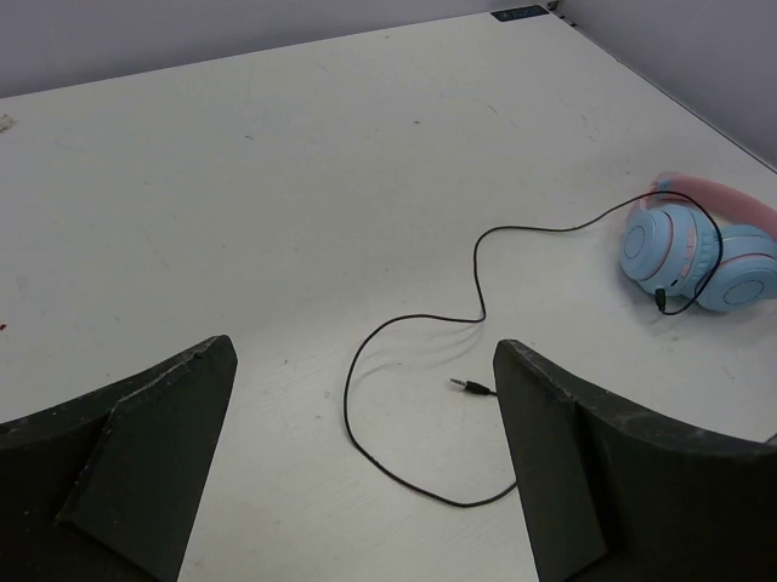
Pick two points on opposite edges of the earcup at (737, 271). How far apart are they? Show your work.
Real size ~ 7.6 cm
Opposite edges: (737, 226), (737, 308)
Size in the image = 308 - 226 = 82 px
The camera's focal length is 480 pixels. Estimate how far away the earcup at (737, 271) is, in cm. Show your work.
Depth = focal length * real size / size in the image = 480 * 7.6 / 82 = 44.5 cm
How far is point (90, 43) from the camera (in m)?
0.56
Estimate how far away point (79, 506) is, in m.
0.07
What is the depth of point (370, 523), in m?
0.33
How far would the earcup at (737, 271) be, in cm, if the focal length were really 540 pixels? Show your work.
Depth = focal length * real size / size in the image = 540 * 7.6 / 82 = 50.0 cm
